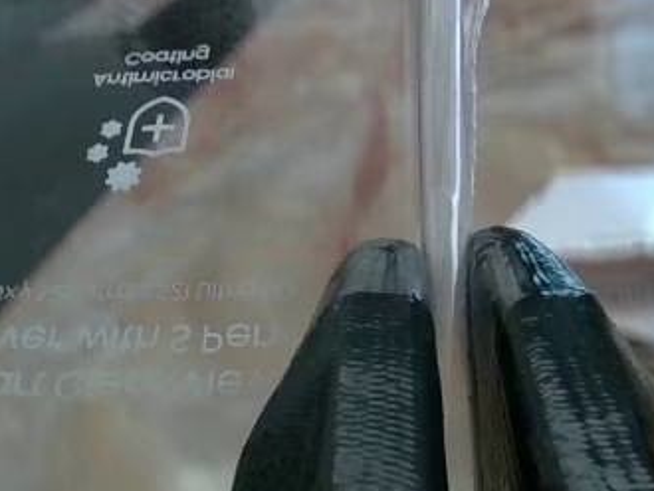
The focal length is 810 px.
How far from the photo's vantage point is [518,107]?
40.7 cm

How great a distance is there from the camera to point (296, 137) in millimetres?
149

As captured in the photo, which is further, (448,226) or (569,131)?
(569,131)

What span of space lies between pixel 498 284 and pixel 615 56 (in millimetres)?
397

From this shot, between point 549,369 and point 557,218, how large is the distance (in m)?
0.20

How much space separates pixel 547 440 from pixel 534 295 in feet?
0.06

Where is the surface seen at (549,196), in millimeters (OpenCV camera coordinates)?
(82, -18, 290)

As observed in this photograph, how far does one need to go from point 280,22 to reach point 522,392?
10.8 cm

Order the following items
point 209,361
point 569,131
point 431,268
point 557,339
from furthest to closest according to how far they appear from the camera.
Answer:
1. point 569,131
2. point 209,361
3. point 431,268
4. point 557,339

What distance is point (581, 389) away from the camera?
2.50 inches

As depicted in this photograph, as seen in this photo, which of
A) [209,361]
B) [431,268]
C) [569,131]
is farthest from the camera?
[569,131]

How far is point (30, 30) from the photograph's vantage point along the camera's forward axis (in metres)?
0.15

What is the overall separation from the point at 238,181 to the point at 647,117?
0.907ft

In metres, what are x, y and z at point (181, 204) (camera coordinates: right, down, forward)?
(-0.026, -0.007, 0.145)

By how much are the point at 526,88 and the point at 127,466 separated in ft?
0.93

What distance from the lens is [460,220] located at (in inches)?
4.07

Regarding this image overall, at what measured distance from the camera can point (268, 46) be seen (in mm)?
155

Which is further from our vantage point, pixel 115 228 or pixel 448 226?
pixel 115 228

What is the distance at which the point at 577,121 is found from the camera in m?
0.38

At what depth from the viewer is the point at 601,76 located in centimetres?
41.6

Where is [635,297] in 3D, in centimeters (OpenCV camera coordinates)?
(9.0, 1.5, 23.0)

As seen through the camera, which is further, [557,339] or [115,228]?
[115,228]

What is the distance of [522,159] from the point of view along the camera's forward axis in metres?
0.36
